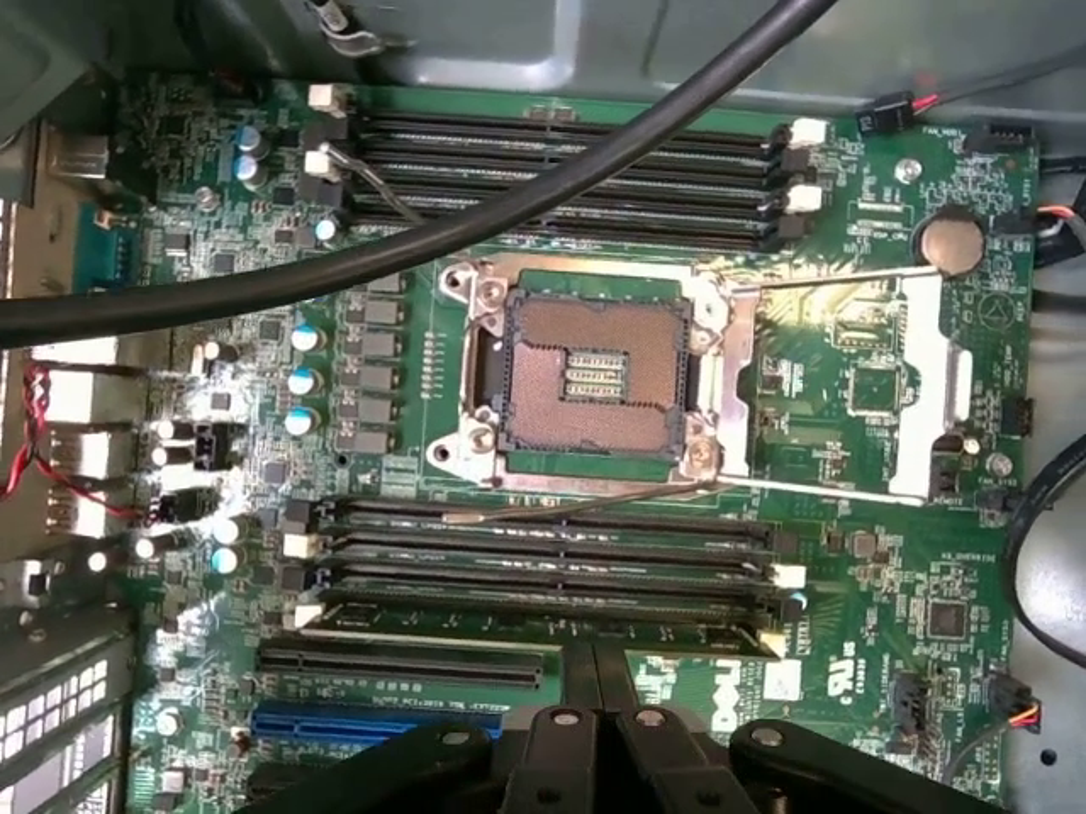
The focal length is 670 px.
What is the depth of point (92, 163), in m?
0.191
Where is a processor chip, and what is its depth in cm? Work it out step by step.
Position in the image: (594, 365)
Opposite edges: (506, 370), (684, 380)
Size in pixels = sqrt((684 - 506)^2 + (380 - 370)^2) = 178 px
True size ≈ 5.7 cm
Distance from the camera = focal length * true size / size in pixels = 670 * 5.7 / 178 = 21.5 cm
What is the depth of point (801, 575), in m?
0.198
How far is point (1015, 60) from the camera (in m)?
0.183
